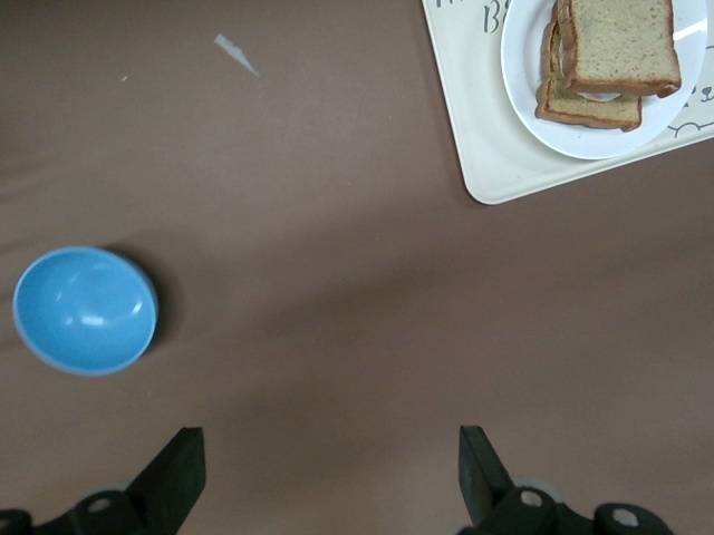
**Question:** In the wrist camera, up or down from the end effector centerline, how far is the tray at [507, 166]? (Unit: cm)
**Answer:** up: 15.4 centimetres

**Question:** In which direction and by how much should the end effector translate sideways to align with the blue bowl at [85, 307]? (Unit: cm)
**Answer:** left: 29.1 centimetres

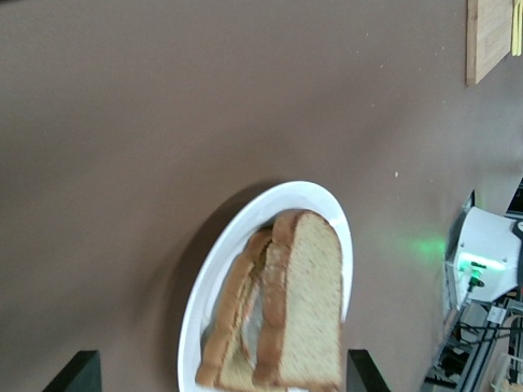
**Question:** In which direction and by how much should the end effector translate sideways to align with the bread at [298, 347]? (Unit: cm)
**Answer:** right: 4.5 centimetres

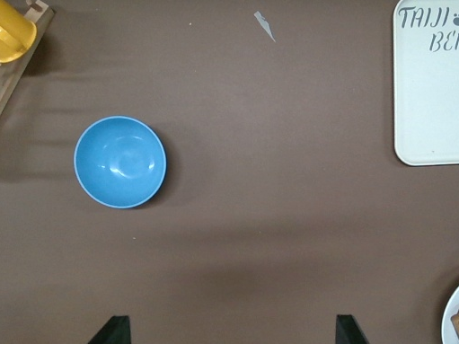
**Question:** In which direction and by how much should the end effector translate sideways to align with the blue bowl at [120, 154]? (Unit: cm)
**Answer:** left: 20.1 centimetres

